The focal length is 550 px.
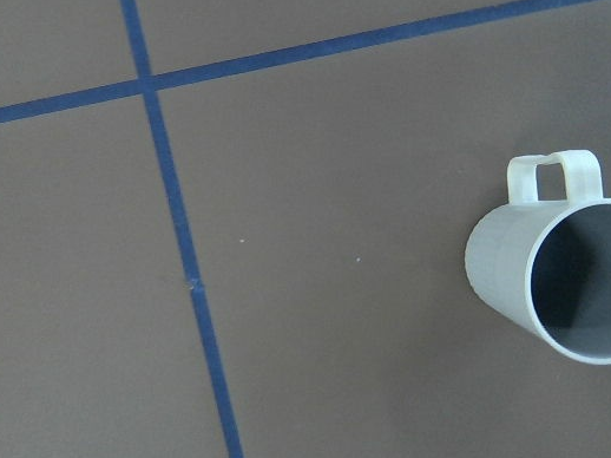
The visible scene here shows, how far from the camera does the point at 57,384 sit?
0.363 m

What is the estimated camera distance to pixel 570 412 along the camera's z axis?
384mm

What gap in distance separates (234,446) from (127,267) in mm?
140

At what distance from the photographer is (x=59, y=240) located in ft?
1.170

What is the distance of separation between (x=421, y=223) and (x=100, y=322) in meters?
0.224

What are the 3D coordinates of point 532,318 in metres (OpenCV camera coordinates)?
(0.114, 0.045, 0.281)

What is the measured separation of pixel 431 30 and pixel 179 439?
0.320 meters

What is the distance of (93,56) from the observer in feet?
1.148

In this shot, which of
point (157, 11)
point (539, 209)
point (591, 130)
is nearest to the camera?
point (539, 209)

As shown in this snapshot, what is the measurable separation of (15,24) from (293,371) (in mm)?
291

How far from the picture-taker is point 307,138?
362 millimetres

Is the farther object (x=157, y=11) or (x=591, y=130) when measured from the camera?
(x=591, y=130)

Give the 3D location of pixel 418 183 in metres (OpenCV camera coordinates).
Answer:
(0.075, -0.030, 0.369)

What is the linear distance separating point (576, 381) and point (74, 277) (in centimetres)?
34.6

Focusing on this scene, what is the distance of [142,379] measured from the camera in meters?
0.366

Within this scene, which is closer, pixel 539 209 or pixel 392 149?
pixel 539 209

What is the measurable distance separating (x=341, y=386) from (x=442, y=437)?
78 millimetres

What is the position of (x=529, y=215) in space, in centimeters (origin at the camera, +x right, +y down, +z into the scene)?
(12.4, -0.8, 31.0)

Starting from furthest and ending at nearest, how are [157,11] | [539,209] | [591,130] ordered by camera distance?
[591,130] → [157,11] → [539,209]

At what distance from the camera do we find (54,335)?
0.360 meters

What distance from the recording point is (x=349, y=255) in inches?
14.53

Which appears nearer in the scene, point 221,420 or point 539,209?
point 539,209

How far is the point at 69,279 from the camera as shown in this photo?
0.359 meters
